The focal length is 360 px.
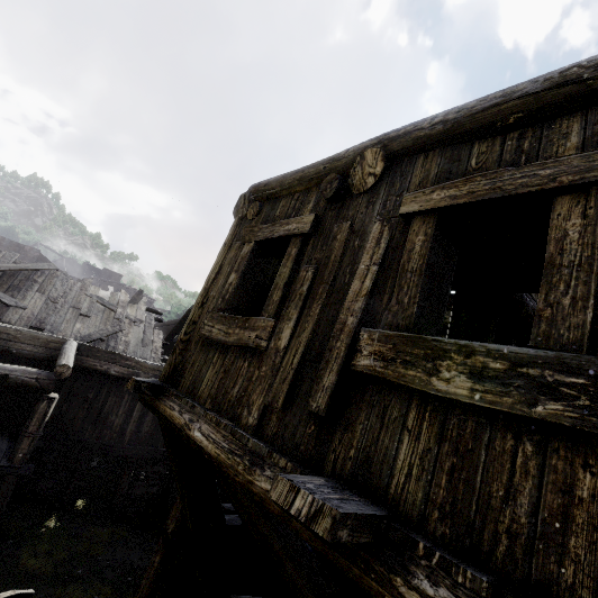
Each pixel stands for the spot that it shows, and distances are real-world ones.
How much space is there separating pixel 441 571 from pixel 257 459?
143cm

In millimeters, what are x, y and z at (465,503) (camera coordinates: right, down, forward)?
(779, 947, 1655)

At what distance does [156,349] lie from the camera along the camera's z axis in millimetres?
15089

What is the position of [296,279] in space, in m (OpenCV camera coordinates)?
(-0.02, -0.19, 3.44)

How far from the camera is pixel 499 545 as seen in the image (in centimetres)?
150

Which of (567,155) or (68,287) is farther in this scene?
(68,287)

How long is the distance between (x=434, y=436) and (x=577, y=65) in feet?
7.98

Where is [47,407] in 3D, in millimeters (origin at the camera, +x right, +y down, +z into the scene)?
(-6776, 2929, 10230)

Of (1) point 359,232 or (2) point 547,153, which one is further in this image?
(1) point 359,232

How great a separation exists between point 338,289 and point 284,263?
0.87 metres

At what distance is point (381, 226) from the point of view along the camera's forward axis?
2.85 metres

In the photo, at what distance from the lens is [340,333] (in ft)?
8.47

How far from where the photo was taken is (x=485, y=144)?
249 centimetres

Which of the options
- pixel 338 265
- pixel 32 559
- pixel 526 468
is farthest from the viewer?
pixel 32 559

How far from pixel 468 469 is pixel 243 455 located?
1649 mm

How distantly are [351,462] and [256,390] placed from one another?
43.5 inches

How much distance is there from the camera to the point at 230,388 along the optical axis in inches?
134

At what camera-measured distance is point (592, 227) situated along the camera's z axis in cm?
170

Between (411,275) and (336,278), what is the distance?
0.76 meters

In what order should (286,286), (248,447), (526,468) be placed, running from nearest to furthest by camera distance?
(526,468)
(248,447)
(286,286)

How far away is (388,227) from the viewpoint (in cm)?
279

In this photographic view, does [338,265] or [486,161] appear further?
[338,265]

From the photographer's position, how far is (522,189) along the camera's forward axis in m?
2.00
